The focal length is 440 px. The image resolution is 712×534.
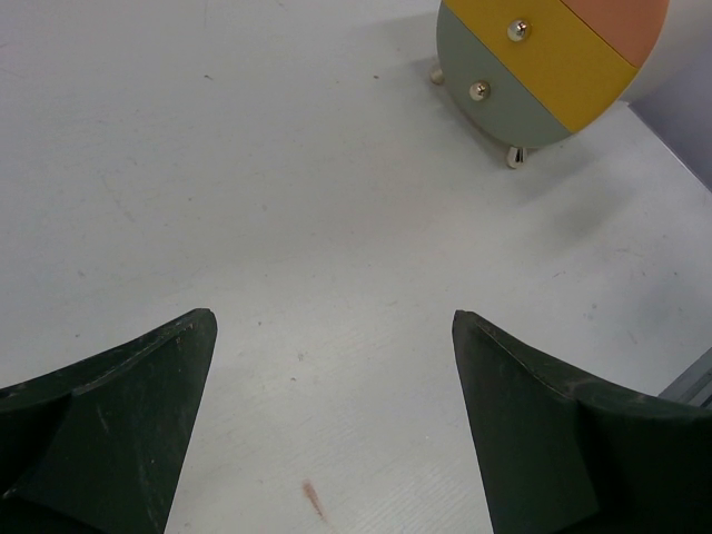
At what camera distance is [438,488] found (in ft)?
1.148

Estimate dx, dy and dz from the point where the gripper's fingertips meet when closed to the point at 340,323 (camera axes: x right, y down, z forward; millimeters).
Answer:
(-1, 30, 242)

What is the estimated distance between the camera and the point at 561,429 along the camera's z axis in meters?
0.074

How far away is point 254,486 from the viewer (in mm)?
318

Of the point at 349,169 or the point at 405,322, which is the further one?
the point at 349,169

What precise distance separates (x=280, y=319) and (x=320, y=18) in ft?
1.408

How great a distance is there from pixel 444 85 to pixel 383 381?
0.411 metres

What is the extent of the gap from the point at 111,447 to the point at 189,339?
0.145 feet

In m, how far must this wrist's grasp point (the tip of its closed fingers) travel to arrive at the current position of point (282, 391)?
0.223

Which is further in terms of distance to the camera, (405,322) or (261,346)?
(405,322)

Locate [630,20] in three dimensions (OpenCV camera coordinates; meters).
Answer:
(0.236, -0.209, 0.361)

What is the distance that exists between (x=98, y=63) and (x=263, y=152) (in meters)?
0.196

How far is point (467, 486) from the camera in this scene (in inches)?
14.03

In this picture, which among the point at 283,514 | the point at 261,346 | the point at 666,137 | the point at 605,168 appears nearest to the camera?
the point at 283,514

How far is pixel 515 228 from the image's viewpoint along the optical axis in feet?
1.631

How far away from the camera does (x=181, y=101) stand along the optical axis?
0.457m

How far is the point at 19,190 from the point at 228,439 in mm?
278

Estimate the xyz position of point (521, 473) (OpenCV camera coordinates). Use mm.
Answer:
(37, 43, 91)

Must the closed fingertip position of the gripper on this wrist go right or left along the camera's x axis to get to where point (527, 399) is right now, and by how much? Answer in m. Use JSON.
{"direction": "right", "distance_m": 0.042}

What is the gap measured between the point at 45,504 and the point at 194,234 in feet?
1.125

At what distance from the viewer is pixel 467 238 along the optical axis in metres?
0.472

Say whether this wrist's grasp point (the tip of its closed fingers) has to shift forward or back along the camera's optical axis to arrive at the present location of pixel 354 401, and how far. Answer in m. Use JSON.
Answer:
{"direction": "forward", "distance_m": 0.215}

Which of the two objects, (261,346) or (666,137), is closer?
(261,346)

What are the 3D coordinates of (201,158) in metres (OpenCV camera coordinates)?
(-0.144, -0.112, 0.432)

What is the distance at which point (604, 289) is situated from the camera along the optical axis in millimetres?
490

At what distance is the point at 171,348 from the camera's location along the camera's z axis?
11.6 cm

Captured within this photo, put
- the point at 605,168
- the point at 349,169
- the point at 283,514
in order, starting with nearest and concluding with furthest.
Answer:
the point at 283,514
the point at 349,169
the point at 605,168
